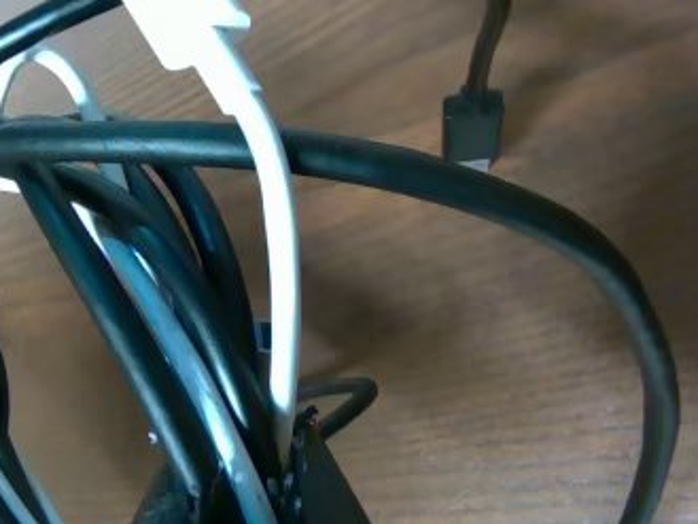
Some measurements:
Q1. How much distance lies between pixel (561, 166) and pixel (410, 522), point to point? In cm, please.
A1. 11.0 cm.

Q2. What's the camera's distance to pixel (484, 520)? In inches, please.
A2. 7.7 in.

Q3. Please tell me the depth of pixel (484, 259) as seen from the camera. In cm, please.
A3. 21.1 cm.

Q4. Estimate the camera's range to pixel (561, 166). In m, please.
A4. 0.205 m.

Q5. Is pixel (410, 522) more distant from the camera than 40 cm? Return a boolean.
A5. False

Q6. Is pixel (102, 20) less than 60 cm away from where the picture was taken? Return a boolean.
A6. True

